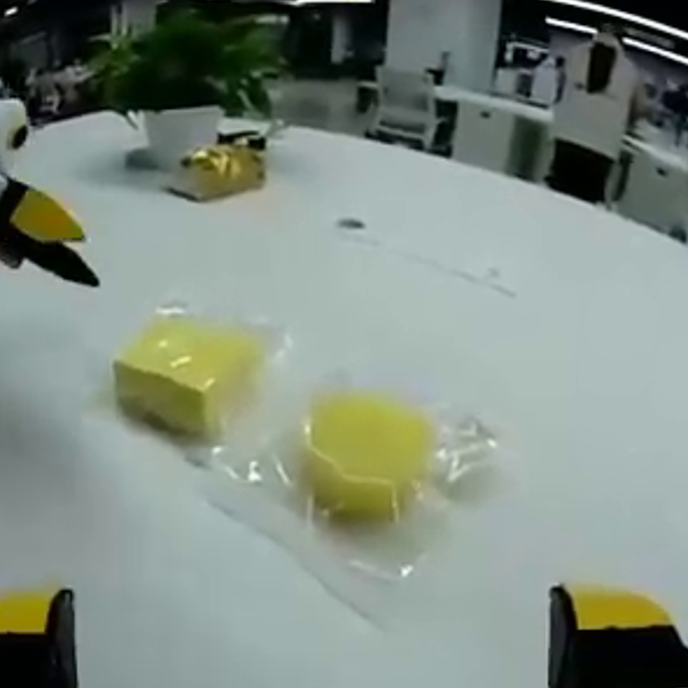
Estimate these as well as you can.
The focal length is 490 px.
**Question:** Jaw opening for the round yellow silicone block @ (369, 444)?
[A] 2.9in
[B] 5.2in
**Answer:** A

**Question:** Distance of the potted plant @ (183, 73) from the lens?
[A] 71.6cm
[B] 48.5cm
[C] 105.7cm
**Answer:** A

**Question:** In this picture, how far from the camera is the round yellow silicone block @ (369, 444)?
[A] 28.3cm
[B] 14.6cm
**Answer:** A

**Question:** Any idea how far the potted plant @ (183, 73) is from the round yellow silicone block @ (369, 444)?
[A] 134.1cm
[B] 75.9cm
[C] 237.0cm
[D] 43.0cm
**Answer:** B

